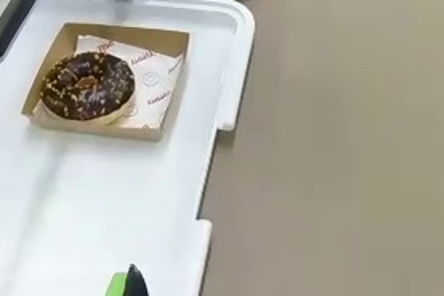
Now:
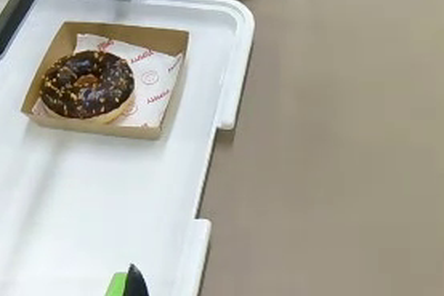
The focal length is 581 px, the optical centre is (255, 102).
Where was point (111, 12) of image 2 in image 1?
[111, 13]
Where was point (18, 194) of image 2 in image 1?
[19, 195]
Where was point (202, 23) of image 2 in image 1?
[203, 24]
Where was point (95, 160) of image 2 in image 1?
[96, 161]
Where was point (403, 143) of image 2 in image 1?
[403, 143]
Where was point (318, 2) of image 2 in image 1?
[318, 3]
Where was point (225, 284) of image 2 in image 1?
[225, 284]
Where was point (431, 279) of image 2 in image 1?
[432, 279]
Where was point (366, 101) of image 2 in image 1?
[366, 102]
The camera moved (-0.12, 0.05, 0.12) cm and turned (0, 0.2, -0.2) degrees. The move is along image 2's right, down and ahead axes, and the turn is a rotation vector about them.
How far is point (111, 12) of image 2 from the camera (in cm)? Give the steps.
In image 1: (111, 13)
Lens distortion: small
Corrected for the turn = (111, 13) rotated by (0, -0.2, 0.2) degrees = (109, 12)
Shift in x = 109 - 111 = -2 px, too small to triangulate
Depth ≈ 63.7 cm
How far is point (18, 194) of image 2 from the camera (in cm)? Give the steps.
In image 1: (19, 195)
Lens distortion: too large to triangulate
Depth ≈ 49.9 cm
